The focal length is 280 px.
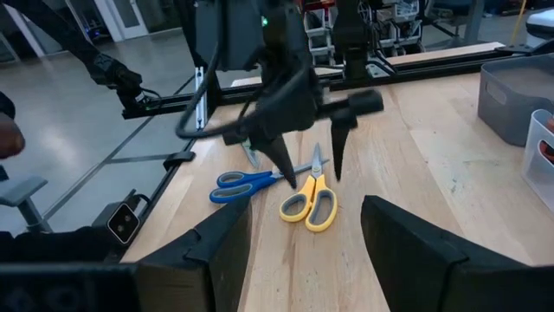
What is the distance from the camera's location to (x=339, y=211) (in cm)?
36.1

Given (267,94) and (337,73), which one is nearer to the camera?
(267,94)

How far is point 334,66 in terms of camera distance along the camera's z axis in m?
0.72

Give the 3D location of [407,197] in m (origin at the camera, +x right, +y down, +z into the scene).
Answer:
(0.163, 0.050, 0.358)

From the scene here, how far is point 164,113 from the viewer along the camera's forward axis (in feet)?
2.42

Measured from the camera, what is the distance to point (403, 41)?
78.20 inches

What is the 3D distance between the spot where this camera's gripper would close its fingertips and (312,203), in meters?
0.27

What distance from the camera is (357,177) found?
1.330ft

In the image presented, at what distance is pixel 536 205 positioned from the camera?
0.31 metres

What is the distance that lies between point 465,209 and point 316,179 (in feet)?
0.61

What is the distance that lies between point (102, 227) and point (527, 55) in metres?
0.82

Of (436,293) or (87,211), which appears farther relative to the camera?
(87,211)

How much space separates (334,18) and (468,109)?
12.92 inches

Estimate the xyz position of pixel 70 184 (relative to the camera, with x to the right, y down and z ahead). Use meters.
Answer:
(-1.566, 0.198, 2.085)

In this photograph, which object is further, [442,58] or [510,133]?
[442,58]

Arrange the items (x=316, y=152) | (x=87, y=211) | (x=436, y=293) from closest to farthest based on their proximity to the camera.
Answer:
1. (x=436, y=293)
2. (x=316, y=152)
3. (x=87, y=211)

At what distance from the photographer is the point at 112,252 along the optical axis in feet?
1.20

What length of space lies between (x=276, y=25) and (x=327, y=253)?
0.24 metres

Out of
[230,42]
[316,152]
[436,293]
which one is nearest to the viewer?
[436,293]

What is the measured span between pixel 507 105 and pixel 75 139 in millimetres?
3295

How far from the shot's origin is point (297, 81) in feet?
0.79

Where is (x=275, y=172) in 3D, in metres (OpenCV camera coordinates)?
(-0.006, 0.022, 0.439)

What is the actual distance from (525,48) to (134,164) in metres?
2.27

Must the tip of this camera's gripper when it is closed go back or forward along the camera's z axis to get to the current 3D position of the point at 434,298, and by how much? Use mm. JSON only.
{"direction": "back", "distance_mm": 46}

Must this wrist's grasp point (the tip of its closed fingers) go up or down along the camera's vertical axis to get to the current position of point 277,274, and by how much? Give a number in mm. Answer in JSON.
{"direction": "down", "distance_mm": 108}

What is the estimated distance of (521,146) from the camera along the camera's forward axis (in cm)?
39.3

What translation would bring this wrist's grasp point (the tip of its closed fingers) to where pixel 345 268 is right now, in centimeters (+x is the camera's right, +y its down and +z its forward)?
(5.9, 9.8, 18.7)
